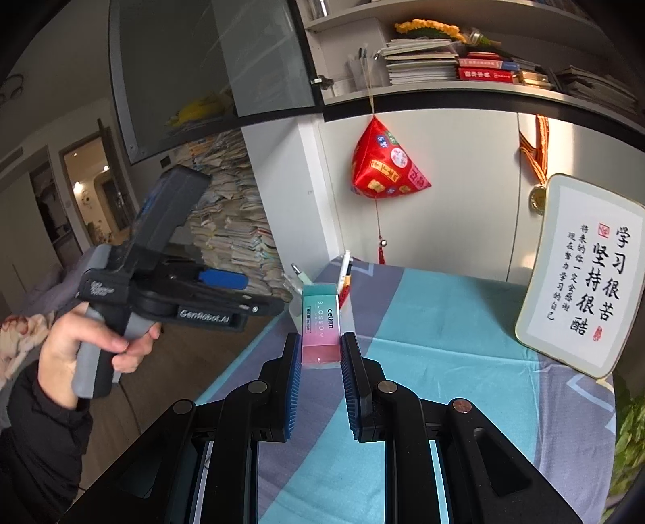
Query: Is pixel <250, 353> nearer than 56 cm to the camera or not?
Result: yes
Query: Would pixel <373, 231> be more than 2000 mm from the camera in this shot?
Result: no
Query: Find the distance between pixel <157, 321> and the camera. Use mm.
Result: 130 mm
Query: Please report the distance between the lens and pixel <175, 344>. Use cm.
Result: 119.7 cm
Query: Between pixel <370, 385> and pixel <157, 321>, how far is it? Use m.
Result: 0.129 m
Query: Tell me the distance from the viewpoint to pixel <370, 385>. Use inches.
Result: 3.2 in
